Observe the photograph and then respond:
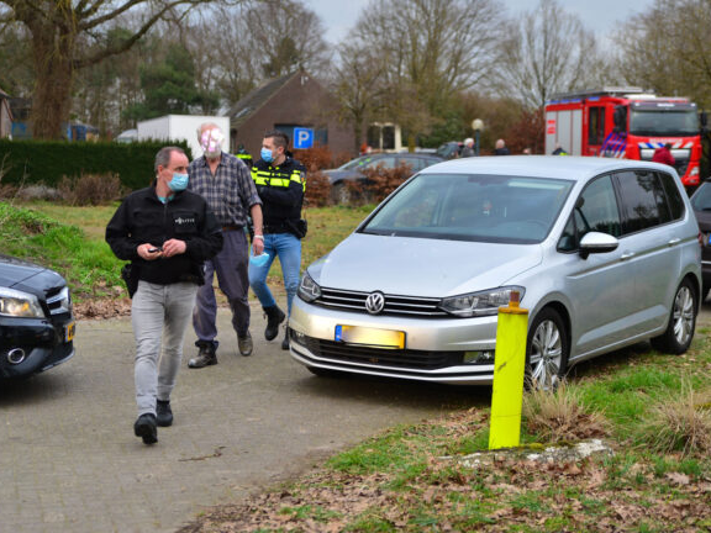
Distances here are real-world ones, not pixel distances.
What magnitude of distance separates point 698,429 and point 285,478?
2.19 metres

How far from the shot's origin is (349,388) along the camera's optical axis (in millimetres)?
7778

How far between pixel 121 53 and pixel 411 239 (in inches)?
1117

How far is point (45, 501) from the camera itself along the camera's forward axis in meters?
5.02

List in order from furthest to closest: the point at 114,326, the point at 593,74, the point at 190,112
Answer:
the point at 190,112, the point at 593,74, the point at 114,326

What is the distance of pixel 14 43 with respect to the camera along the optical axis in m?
35.6

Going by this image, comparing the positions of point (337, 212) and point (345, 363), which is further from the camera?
point (337, 212)

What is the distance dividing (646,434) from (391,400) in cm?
220

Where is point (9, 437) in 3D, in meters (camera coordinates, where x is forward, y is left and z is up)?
(6.16, 2.06, -1.02)

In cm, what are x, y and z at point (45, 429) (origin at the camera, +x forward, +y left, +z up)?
(637, 191, -101)

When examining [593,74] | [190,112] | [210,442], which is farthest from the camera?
[190,112]

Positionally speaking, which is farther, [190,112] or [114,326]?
[190,112]

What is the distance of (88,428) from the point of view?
6.44 m

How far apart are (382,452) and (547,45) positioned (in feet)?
197

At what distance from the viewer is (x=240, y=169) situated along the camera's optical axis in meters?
8.22

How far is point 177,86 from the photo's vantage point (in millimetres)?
69512

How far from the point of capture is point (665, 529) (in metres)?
4.38

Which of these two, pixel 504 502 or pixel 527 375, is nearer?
pixel 504 502

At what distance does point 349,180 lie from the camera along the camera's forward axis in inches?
1077

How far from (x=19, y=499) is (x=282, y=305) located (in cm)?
725

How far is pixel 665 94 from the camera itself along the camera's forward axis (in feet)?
124

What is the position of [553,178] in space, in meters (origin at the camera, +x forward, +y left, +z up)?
(8.21, -1.56, 0.69)

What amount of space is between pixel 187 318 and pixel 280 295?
686 cm
